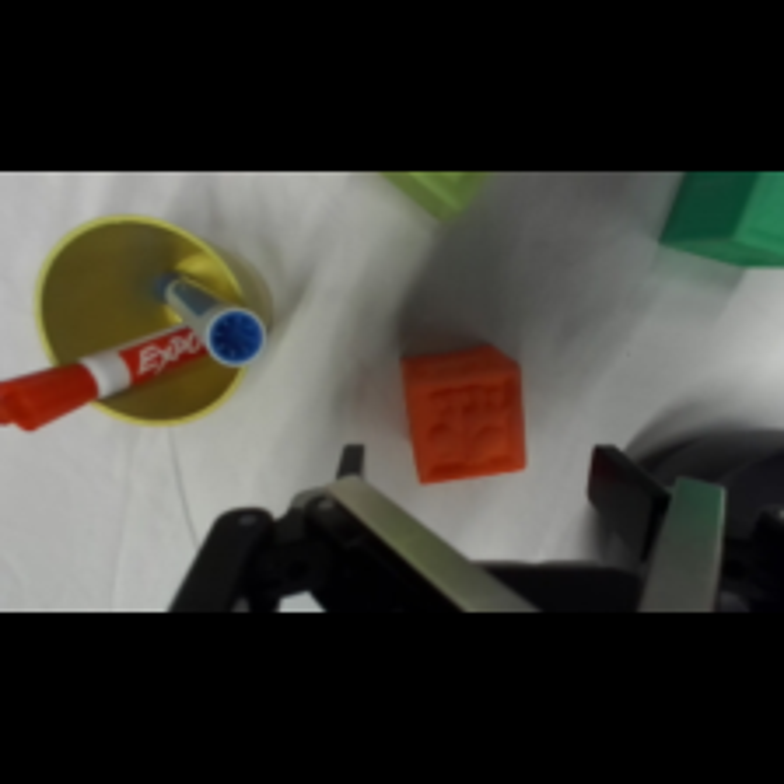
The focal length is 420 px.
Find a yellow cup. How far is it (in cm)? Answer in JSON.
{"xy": [148, 320], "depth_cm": 22.1}
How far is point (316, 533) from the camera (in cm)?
10.2
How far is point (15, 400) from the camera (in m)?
0.14
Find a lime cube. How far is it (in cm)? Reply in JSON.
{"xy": [439, 190], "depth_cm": 17.8}
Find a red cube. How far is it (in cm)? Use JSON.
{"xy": [463, 414], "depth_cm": 21.0}
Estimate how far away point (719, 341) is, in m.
0.25
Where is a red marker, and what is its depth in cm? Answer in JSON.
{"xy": [110, 372], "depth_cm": 16.3}
